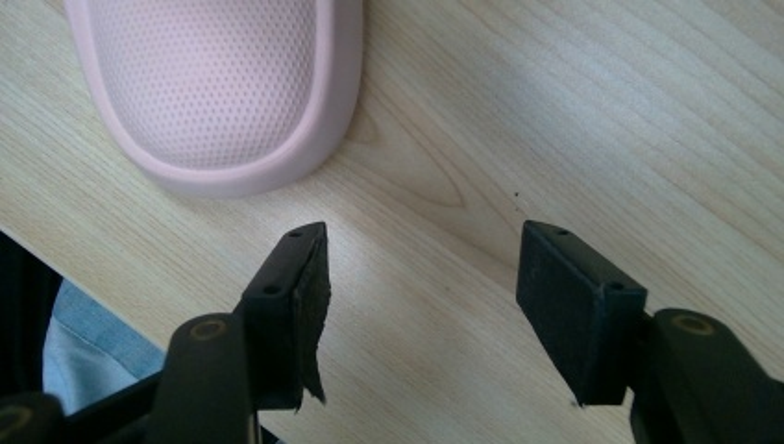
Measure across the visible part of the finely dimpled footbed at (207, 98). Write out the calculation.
True span ≈ 8.0 cm
Opposite edges: (95, 98), (354, 98)
Span in pixels = 354 - 95 = 259 px
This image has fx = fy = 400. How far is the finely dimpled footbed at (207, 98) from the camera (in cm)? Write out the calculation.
Distance = focal length × true span / span in pixels = 400 × 8.0 / 259 = 12.4 cm
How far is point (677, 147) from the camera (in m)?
0.143
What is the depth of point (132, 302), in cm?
15.8
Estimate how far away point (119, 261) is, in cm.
15.6
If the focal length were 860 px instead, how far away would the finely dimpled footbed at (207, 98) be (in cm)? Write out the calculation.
Distance = focal length × true span / span in pixels = 860 × 8.0 / 259 = 26.6 cm
